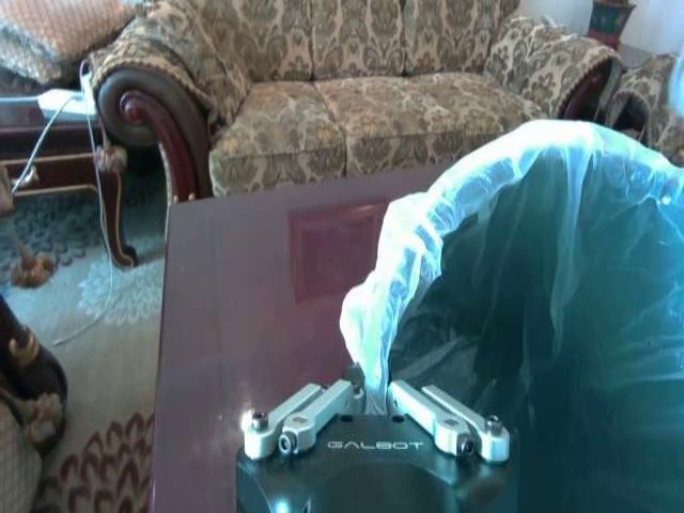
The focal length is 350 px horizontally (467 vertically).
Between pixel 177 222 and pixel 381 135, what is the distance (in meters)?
0.852

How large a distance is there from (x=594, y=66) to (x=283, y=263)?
5.541 ft

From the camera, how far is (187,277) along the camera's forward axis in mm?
740

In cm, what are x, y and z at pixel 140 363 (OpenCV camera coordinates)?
(-72.3, 27.8, 121.3)

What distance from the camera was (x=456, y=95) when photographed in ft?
5.709

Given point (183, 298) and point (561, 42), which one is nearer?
point (183, 298)

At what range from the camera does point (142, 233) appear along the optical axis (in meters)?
1.654

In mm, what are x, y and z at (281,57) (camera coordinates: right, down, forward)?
(-321, -744, 1715)

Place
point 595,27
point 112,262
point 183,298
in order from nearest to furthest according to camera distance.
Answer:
point 183,298, point 112,262, point 595,27

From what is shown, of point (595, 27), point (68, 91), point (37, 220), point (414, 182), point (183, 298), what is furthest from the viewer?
point (595, 27)

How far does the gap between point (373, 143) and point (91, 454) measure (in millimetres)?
1235

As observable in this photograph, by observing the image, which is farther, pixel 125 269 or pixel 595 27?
pixel 595 27

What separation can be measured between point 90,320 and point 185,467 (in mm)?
1145

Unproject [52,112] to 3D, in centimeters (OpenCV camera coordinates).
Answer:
(-104.5, -38.8, 123.1)

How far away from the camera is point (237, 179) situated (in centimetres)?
132.1

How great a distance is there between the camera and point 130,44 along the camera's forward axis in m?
1.204

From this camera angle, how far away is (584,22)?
8.554ft

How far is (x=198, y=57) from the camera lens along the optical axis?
128.2 cm

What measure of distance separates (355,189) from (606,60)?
4.790 ft

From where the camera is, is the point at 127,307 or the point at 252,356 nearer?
the point at 252,356

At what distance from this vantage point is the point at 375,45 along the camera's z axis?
1.849m

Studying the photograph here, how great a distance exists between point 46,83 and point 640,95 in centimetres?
248.6

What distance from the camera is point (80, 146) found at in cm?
124.0
